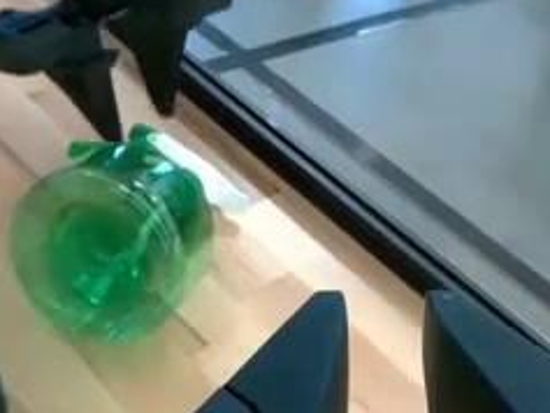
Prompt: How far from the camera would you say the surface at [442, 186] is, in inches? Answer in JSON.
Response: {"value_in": 79.1}

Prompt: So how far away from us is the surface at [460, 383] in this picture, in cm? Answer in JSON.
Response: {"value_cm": 8.5}

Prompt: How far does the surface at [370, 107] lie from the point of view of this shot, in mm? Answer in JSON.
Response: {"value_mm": 2223}

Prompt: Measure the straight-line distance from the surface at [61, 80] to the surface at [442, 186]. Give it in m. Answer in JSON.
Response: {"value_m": 1.661}

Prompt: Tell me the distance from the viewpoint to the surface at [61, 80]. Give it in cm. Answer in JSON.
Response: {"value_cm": 44.9}

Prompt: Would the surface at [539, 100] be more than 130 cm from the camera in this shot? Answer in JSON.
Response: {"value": true}

